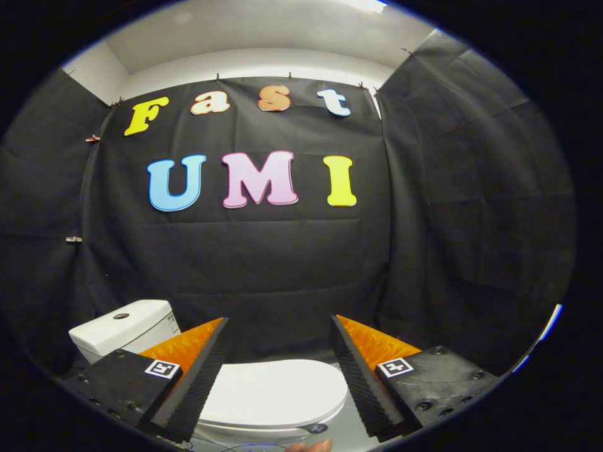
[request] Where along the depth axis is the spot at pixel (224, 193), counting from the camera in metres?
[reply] Approximately 0.94 m.
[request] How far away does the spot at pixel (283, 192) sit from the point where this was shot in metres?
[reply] Approximately 0.99 m.
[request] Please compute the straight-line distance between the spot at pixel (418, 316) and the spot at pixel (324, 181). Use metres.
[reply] Approximately 0.97 m.
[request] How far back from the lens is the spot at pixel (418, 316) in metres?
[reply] Approximately 0.86 m.
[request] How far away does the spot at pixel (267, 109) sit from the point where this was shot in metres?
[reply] Approximately 1.06 m.
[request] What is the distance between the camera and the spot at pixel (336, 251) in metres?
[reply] Approximately 1.03 m.
